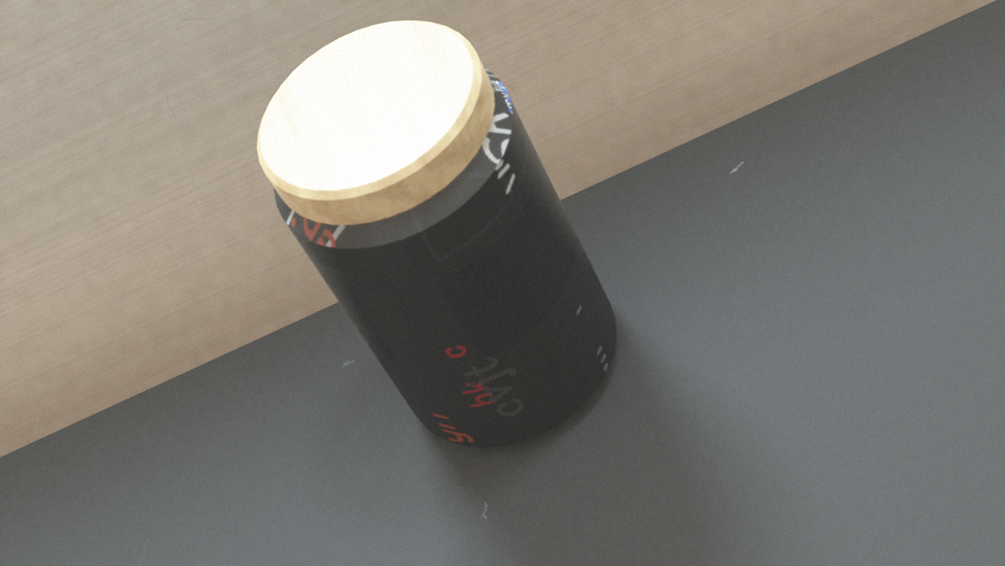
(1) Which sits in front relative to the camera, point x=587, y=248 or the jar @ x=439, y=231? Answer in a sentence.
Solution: It looks like the jar @ x=439, y=231 is nearer.
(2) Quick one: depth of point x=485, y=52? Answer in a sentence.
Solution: The camera is 703 mm from point x=485, y=52.
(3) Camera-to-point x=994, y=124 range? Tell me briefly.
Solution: About 588 mm from the camera.
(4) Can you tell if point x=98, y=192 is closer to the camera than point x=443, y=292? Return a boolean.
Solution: false
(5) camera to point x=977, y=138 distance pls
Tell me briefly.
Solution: Looks like 587 mm.
